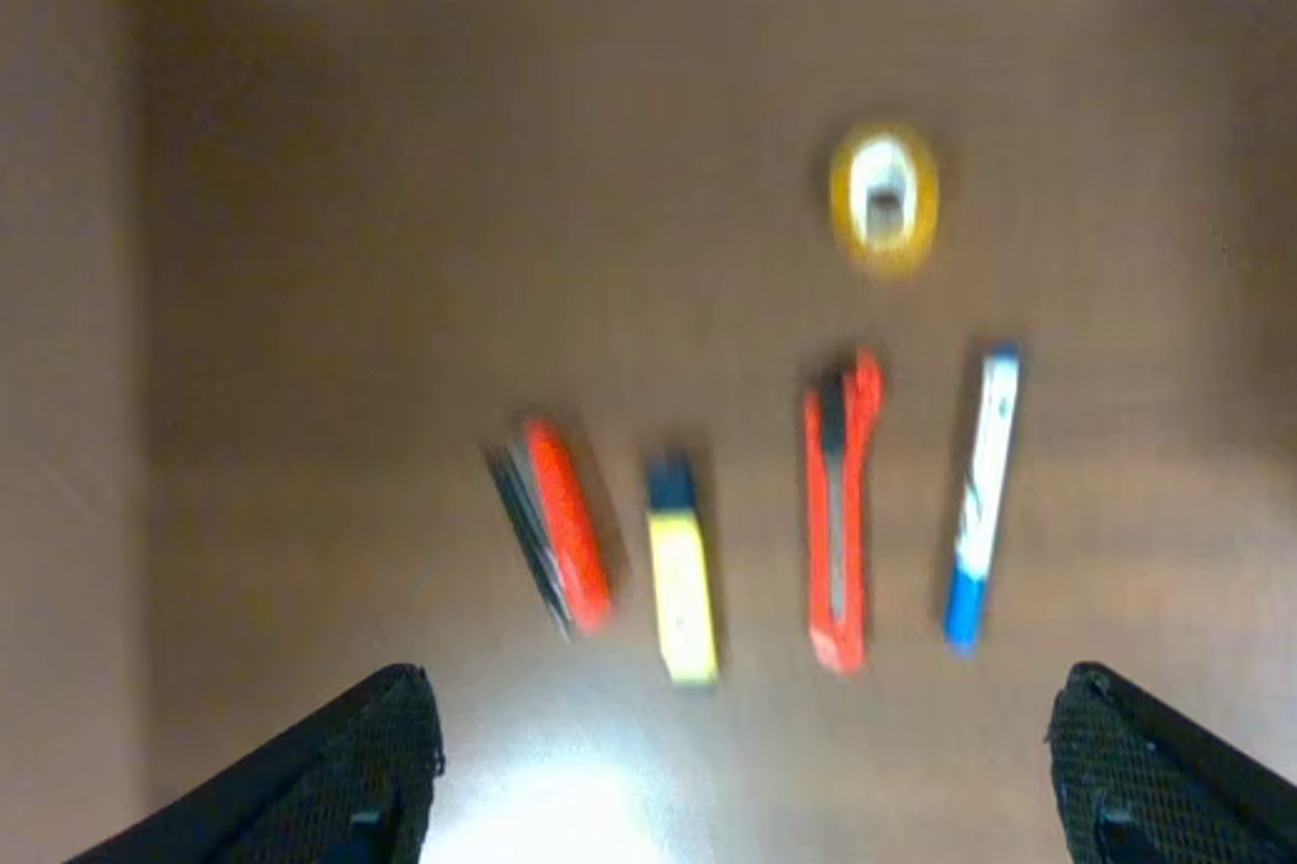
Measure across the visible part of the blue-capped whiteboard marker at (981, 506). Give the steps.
Physical size ≈ 14.7 cm
Edge pixels: (959, 653), (1006, 346)
Size in the image = sqrt((1006 - 959)^2 + (653 - 346)^2) = 311 px
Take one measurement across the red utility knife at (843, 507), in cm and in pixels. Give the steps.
Physical size ≈ 15.3 cm
Edge pixels: (843, 366), (843, 672)
Size in the image = 672 - 366 = 306 px
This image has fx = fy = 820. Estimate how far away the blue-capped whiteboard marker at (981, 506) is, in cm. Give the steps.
Distance = focal length * physical size / size in the image = 820 * 14.7 / 311 = 38.8 cm
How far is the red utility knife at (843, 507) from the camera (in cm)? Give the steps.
Distance = focal length * physical size / size in the image = 820 * 15.3 / 306 = 41.0 cm
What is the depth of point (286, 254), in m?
0.50
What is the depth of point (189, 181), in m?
0.52
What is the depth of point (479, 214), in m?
0.47
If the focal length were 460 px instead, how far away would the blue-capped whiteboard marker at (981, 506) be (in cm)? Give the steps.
Distance = focal length * physical size / size in the image = 460 * 14.7 / 311 = 21.7 cm
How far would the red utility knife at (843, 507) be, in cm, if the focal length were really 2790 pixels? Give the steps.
Distance = focal length * physical size / size in the image = 2790 * 15.3 / 306 = 139.5 cm
